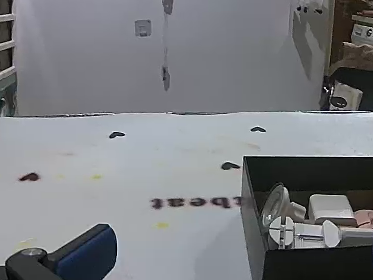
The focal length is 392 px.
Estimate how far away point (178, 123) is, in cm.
73.1
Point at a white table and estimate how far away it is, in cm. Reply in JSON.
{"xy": [36, 174], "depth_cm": 49.5}
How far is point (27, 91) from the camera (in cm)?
123.3
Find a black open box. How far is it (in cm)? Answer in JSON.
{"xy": [355, 272], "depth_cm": 28.5}
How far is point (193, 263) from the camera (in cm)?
35.4
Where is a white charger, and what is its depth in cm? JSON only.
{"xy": [331, 208], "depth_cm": 40.7}
